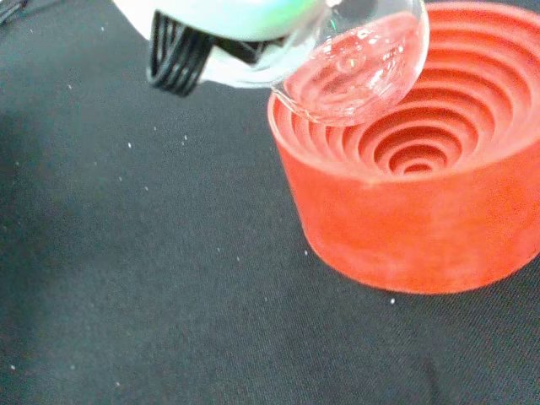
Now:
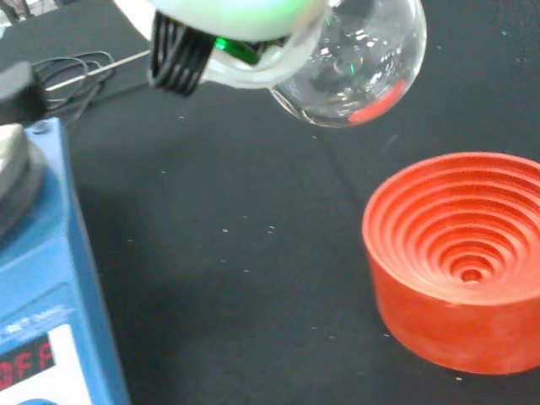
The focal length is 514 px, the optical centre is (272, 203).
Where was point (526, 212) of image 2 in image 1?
[491, 75]
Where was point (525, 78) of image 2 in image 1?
out of view
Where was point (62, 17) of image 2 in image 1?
out of view
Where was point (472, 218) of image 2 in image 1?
[420, 96]
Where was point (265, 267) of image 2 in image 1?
[170, 182]
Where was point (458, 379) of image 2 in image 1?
[391, 301]
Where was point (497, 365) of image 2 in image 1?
[443, 279]
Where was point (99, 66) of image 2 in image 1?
out of view
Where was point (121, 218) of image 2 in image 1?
[12, 139]
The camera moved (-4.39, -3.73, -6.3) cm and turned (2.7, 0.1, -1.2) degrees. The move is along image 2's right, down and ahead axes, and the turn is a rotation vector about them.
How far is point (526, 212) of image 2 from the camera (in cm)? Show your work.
Same point in image 1: (491, 75)
Lens distortion: small
Without the rotation = (491, 75) rotated by (-2.7, -0.1, 1.2) degrees = (490, 105)
Disparity in y = 105 − 212 = -107 px
Pixels from centre = 105 − 203 = -98 px
Depth = (focal length × move down − pixels from centre × move ahead) ÷ disparity = (514 × (-3.73) − (-98) × (-6.3)) ÷ (-107) = (-1917.22 − 617.4) ÷ (-107) = -2534.62 ÷ (-107) = 23.7 cm
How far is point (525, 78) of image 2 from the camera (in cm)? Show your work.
Same point in image 1: out of view, so can't triangulate
Depth ≈ 37.7 cm
